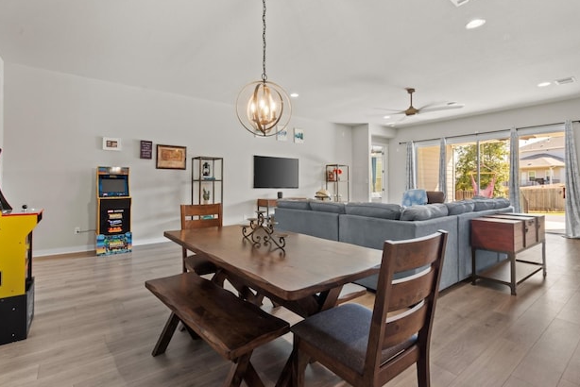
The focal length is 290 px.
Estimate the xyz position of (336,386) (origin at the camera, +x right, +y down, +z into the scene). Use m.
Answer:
(0.25, 1.03, 1.55)

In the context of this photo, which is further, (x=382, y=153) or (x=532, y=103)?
(x=382, y=153)

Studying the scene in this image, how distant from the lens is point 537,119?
243 inches

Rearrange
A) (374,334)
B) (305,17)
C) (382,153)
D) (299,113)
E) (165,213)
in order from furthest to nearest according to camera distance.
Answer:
(382,153) > (299,113) > (165,213) > (305,17) > (374,334)

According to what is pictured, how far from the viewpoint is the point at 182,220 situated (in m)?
2.51

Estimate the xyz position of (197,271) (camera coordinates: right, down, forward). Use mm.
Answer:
(-714, 606, 2267)

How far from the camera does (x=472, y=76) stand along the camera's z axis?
4534 millimetres

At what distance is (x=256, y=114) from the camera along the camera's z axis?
2.50m

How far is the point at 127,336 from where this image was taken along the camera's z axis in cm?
207

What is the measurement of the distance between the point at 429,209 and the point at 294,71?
109 inches

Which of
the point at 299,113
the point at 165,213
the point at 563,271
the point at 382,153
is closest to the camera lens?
the point at 563,271

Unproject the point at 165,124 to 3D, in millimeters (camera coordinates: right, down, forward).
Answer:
(-2242, -1251, 5299)

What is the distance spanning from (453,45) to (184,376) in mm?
4253

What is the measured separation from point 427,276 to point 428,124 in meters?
7.90

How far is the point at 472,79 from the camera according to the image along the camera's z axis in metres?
4.66

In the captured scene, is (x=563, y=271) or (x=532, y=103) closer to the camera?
(x=563, y=271)

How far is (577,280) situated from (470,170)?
4.78 metres

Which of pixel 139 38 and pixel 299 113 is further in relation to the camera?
pixel 299 113

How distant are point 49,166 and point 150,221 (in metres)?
1.63

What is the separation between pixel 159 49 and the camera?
11.9 ft

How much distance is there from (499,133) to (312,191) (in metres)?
4.53

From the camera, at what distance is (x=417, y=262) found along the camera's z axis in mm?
1046

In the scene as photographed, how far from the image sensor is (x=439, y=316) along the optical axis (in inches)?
93.2
